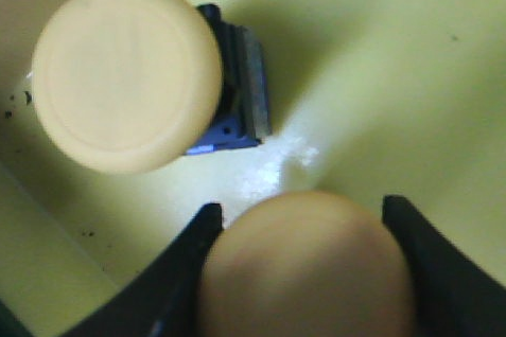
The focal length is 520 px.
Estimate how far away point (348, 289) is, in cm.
8.2
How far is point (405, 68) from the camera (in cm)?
16.5
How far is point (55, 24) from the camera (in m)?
0.102
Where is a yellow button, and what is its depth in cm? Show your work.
Pixel: (126, 68)
Opposite edges: (33, 76), (222, 76)
Size in the image = 222 − 33 = 189 px
Physical size ≈ 3.7 cm
Depth = focal length × physical size / size in the image = 520 × 3.7 / 189 = 10.2 cm
